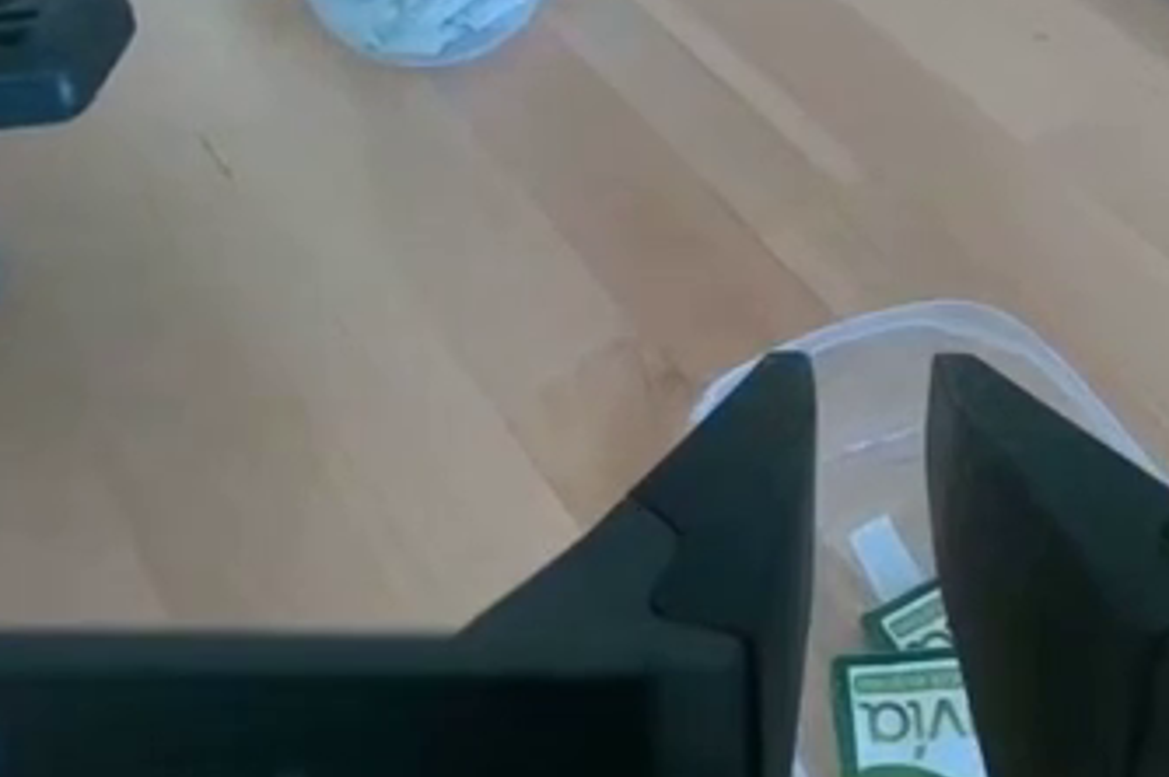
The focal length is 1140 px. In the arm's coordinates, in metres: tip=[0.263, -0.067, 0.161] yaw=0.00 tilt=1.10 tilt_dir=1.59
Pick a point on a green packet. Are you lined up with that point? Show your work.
Green packet: pixel (911, 740)
Going straight down, the gripper lands: below the picture
Gap right in the picture ≈ 0.020 m
Gap up in the picture ≈ 0.028 m
Picture right, in the arm's axes = (cos(yaw), sin(yaw)) = (cos(0.00), sin(0.00)) = (1.000, 0.000)
Picture up, in the arm's axes = (-sin(yaw), cos(yaw)) = (0.000, 1.000)
Move = gap right × picture right + gap up × picture up = 0.020 × (1.000, 0.000) + 0.028 × (0.000, 1.000) = (0.020, 0.028) m
Target = tip + move = (0.263, -0.067) + (0.020, 0.028) = (0.283, -0.039) m
Length of the move = √(0.020² + 0.028²) = 0.034 m
Lined up (within 0.02 m)? 0.034 ≥ 0.02, so no
